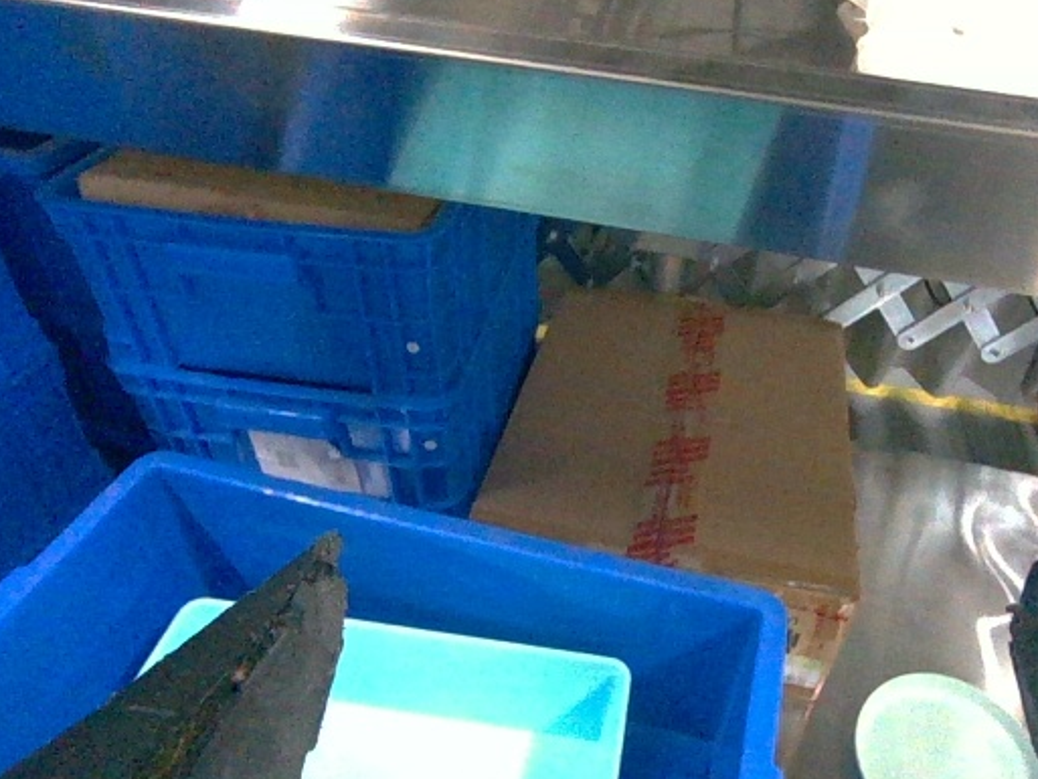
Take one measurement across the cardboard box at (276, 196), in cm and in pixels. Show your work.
True size ≈ 27.9 cm
Opposite edges: (83, 172), (434, 216)
Apparent size = √((434 - 83)² + (216 - 172)²) = 354 px
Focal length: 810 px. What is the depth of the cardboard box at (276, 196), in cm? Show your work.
Distance from the camera = focal length · true size / apparent size = 810 · 27.9 / 354 = 63.8 cm
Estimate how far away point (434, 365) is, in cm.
67.3
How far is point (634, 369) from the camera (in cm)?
96.9
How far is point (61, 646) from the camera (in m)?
0.532
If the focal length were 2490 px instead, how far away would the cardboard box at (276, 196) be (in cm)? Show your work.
Distance from the camera = focal length · true size / apparent size = 2490 · 27.9 / 354 = 196.2 cm
